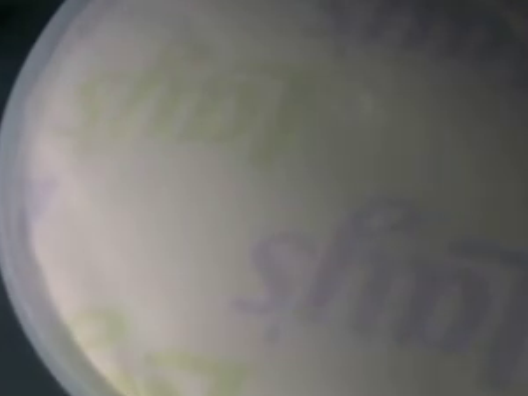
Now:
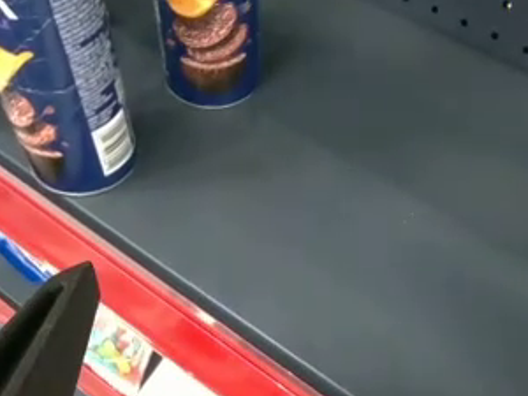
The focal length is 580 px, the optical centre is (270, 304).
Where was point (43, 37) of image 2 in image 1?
out of view
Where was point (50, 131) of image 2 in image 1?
out of view
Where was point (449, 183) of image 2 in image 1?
out of view
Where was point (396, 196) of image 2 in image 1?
out of view
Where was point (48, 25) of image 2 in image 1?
out of view
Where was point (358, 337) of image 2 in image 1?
out of view
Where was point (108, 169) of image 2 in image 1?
out of view
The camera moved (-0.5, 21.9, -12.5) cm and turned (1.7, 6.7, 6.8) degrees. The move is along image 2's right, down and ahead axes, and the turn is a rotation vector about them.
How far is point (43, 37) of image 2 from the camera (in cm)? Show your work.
In image 1: out of view, so can't triangulate
Depth by eye ~ 24.6 cm
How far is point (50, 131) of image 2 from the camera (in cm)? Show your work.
In image 1: out of view, so can't triangulate
Depth by eye ~ 28.9 cm
